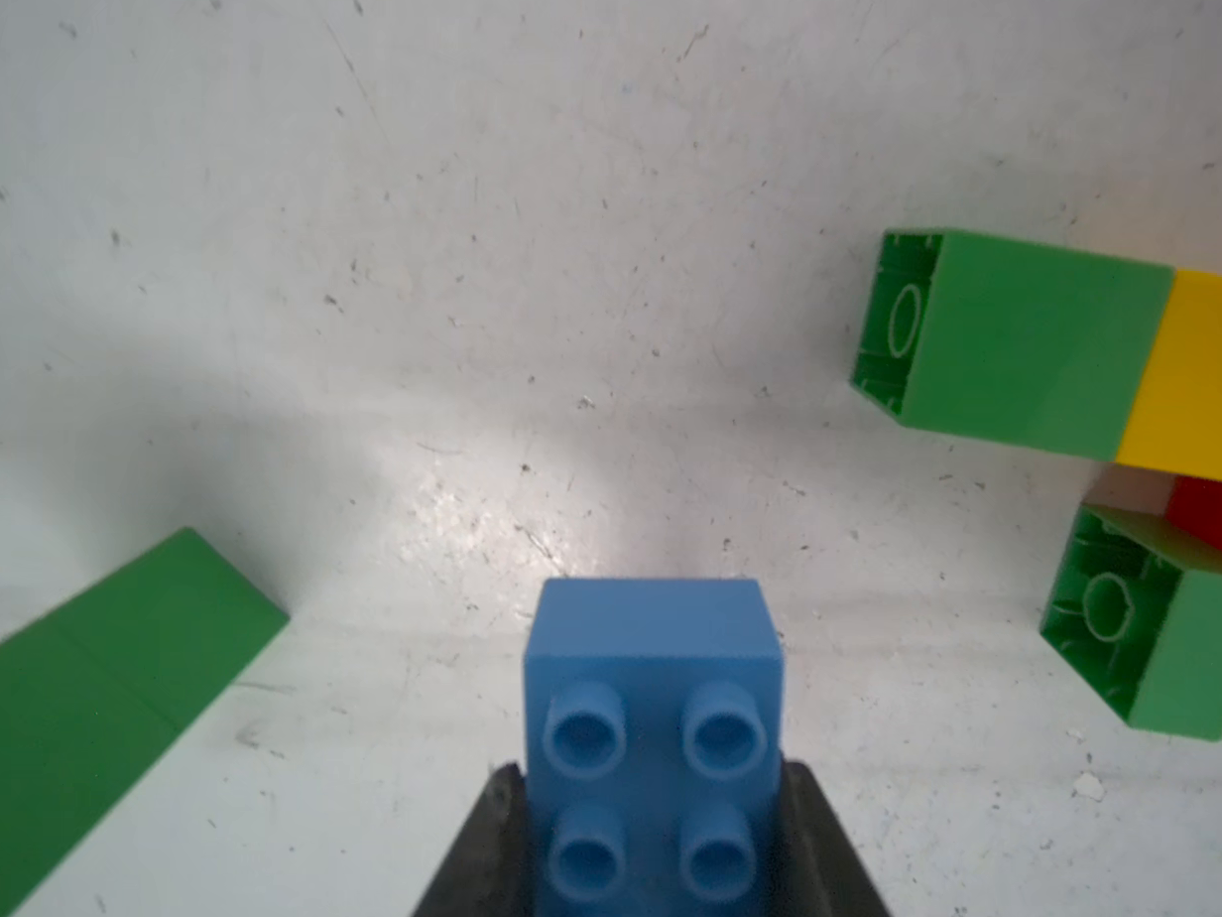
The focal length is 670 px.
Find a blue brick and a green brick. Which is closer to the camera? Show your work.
Blue brick: pixel (654, 659), depth ~ 8.1 cm
Green brick: pixel (1005, 349), depth ~ 11.3 cm
Compare the depths: 8.1 < 11.3
Closer: blue brick
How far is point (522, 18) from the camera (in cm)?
13.0
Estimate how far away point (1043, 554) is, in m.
0.156
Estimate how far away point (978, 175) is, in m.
0.136
